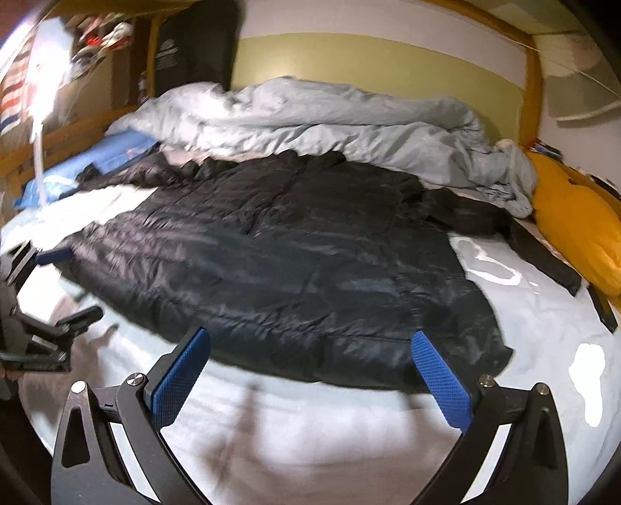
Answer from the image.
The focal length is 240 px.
Q1. Is it more than 0.09 m from the camera to the spot at pixel (x=344, y=331)?
A1. Yep

Q2. I need the depth offset of the spot at pixel (x=340, y=156) relative to the spot at pixel (x=194, y=359), please. Reply in plain English.
A2. It's 0.465 m deeper.

Q3. Compared with the spot at pixel (x=336, y=410), is the spot at pixel (x=163, y=399) closer to the camera?
A3. Yep

Q4. how far away is the spot at pixel (x=474, y=168) from the camera in this shot
Reply in plain English.
A4. It's 0.606 m away.

Q5. From the camera, how far is the spot at pixel (x=277, y=465)? Reply in plain English.
A5. Roughly 0.106 m from the viewpoint.

Q6. Estimate, in the real 3D scene, the distance from the spot at pixel (x=474, y=168) to the spot at pixel (x=163, y=399). Reply in plain English.
A6. Straight line: 0.880 m.

